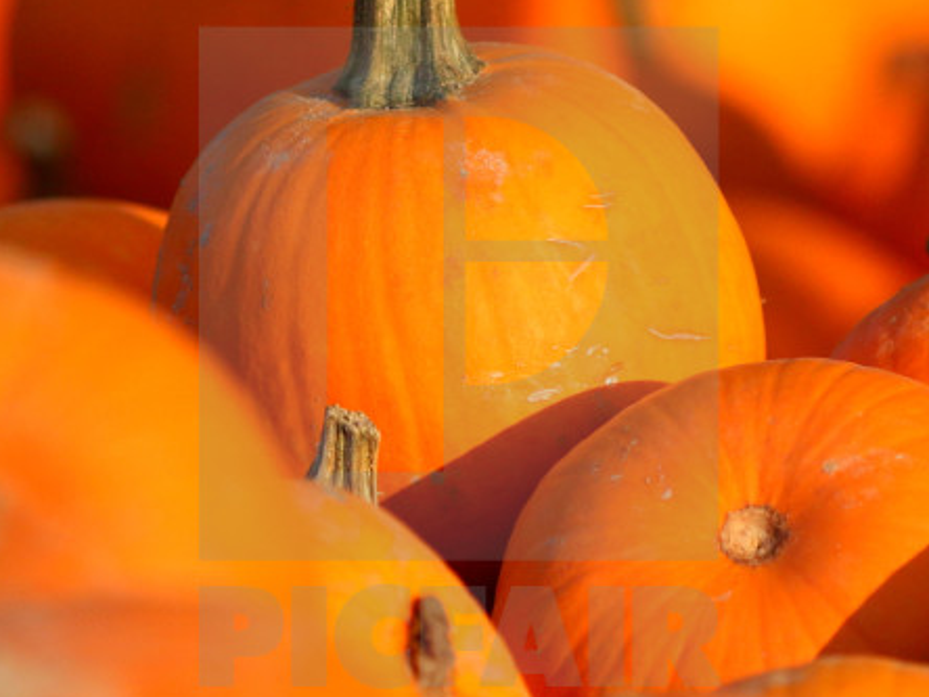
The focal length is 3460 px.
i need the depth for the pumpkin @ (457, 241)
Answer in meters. Depth: 0.940 m.
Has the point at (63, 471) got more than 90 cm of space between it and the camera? nope
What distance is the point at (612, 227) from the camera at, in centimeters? Around 95.1 cm.
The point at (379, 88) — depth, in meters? 0.973 m.
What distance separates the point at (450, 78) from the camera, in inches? 38.5 in, roughly.
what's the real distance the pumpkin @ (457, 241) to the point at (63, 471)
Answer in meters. ~0.275 m
